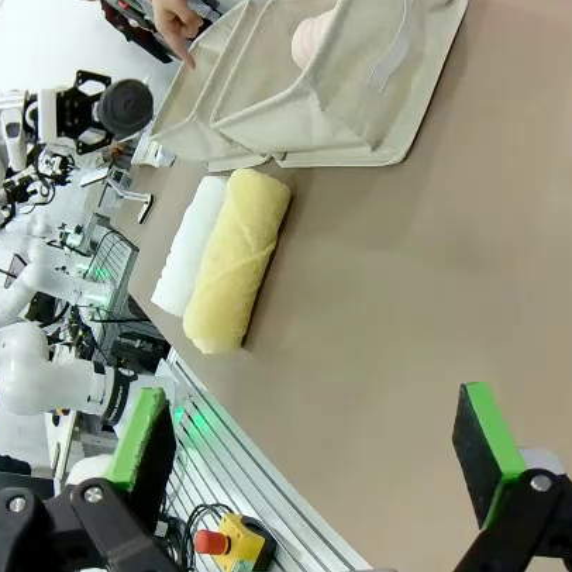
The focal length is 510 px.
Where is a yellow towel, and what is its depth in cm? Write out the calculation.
Pixel: (244, 235)
Endpoints: (204, 352), (264, 175)
Size in pixels = √((264 - 204)² + (352 - 175)²) = 187 px
True size ≈ 22.1 cm
Depth = focal length · true size / size in pixels = 510 · 22.1 / 187 = 60.3 cm
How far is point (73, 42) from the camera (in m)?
3.670
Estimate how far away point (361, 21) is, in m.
0.417
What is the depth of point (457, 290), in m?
0.376
